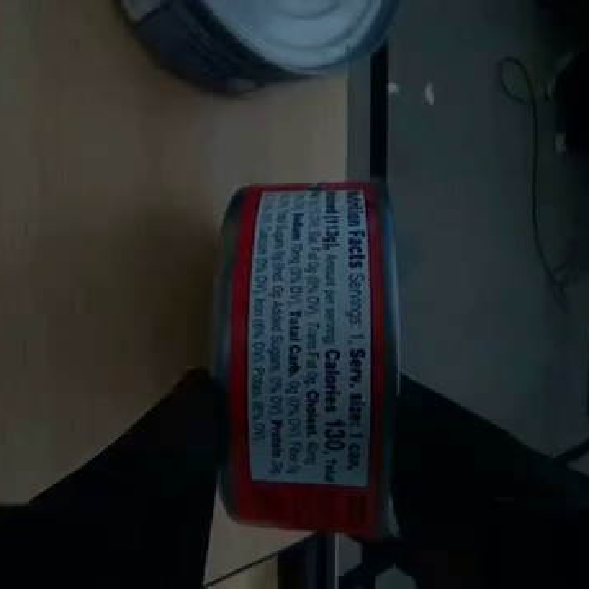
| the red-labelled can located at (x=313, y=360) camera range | 9 cm |
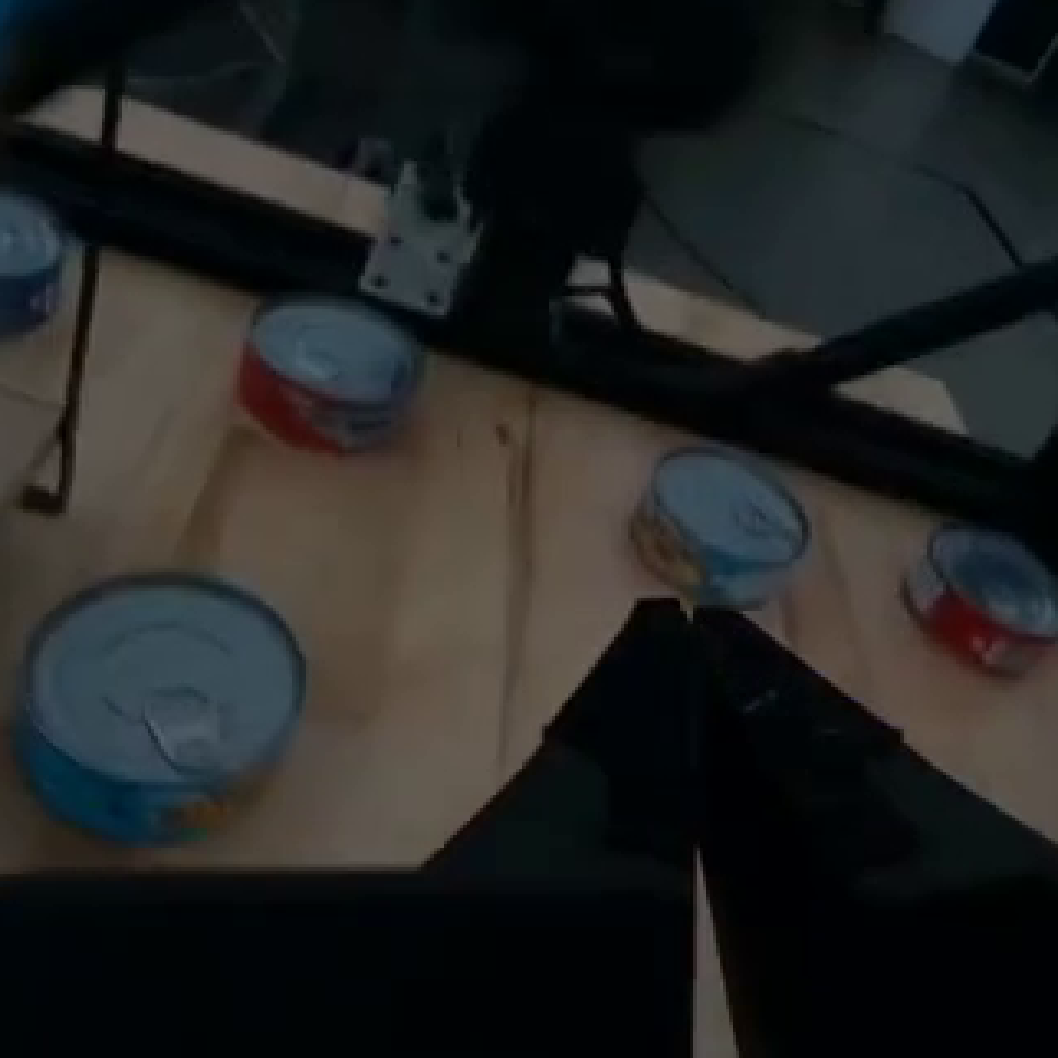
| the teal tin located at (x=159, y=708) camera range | 33 cm |
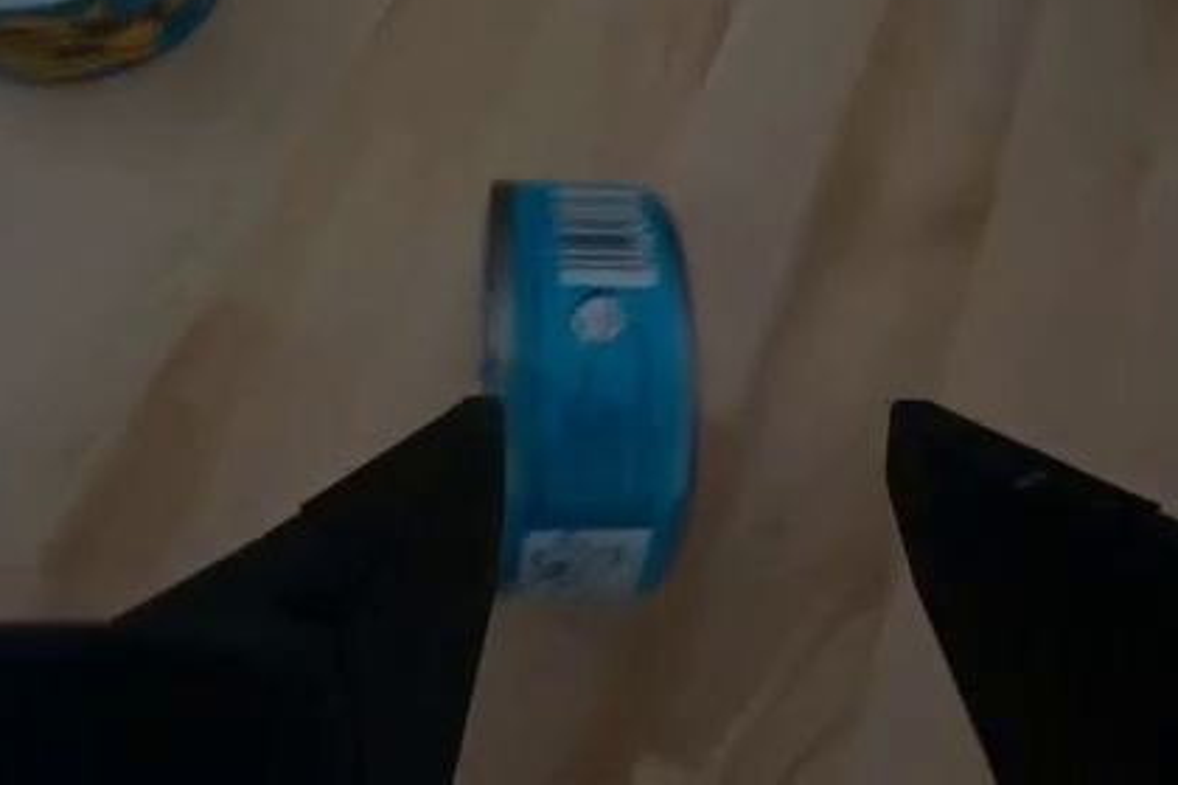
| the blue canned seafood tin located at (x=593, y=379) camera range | 15 cm |
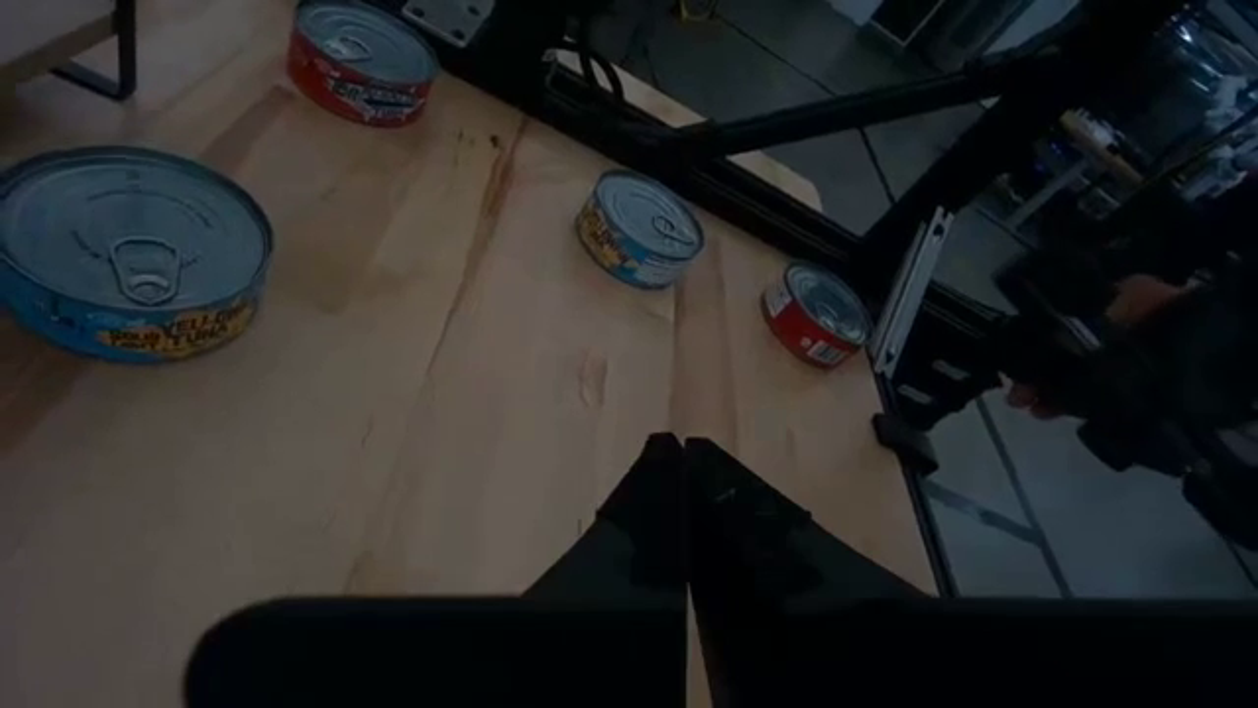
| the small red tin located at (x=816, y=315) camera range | 47 cm |
